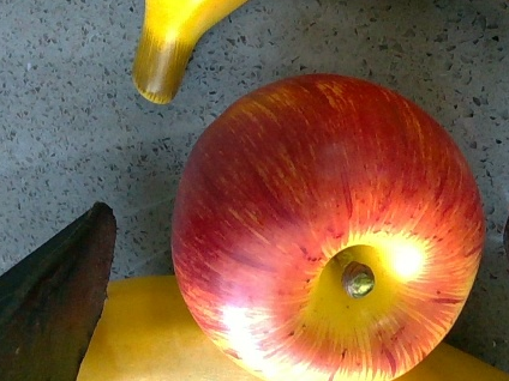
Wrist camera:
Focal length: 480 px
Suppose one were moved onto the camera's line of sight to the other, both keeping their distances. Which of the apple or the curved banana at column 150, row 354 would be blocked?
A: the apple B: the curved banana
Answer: B
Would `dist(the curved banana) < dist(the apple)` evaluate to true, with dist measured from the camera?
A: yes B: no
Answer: B
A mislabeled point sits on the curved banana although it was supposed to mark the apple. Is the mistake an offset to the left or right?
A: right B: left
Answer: B
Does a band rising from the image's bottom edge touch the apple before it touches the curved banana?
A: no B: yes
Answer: A
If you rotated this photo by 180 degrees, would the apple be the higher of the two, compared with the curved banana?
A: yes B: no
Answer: B
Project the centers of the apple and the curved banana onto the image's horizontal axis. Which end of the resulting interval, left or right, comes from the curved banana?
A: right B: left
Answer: B
